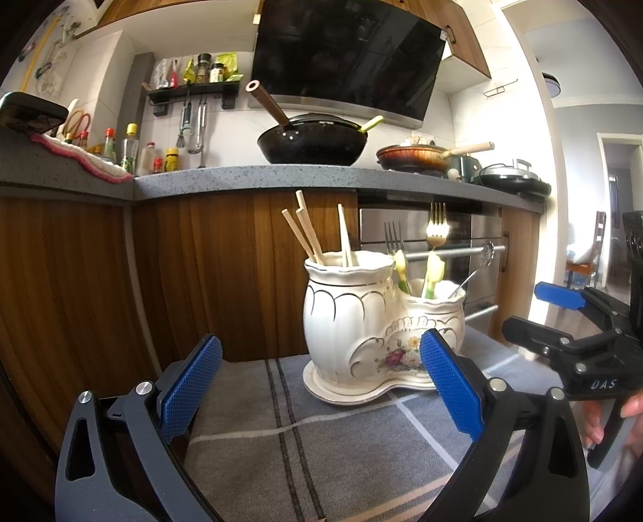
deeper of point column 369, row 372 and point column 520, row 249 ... point column 520, row 249
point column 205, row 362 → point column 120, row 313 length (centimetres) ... 36.2
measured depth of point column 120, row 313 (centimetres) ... 30.6
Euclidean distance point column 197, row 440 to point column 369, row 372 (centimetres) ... 18.1
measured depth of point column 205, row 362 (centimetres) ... 8.9
